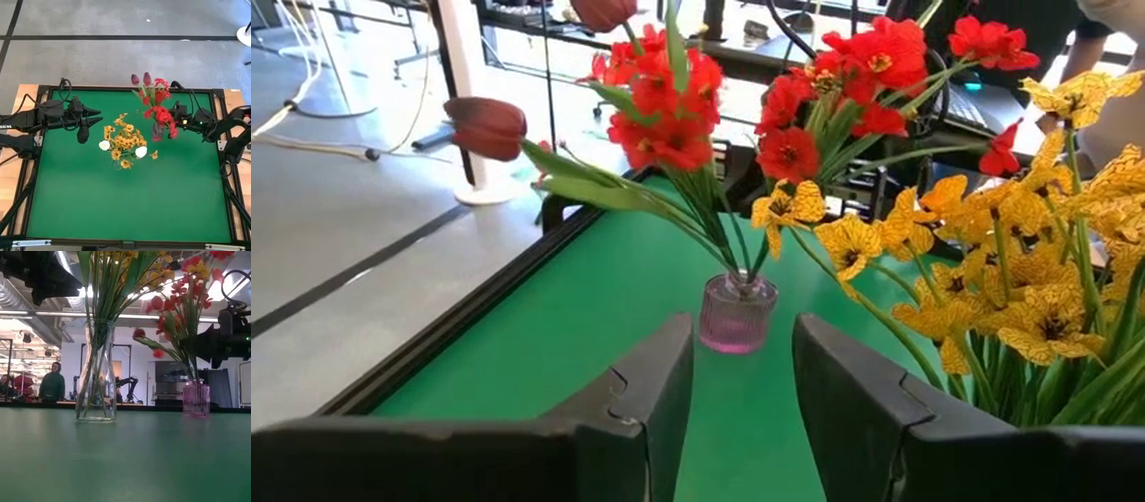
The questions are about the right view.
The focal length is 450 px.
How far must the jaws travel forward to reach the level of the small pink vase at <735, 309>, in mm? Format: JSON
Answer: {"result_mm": 270}
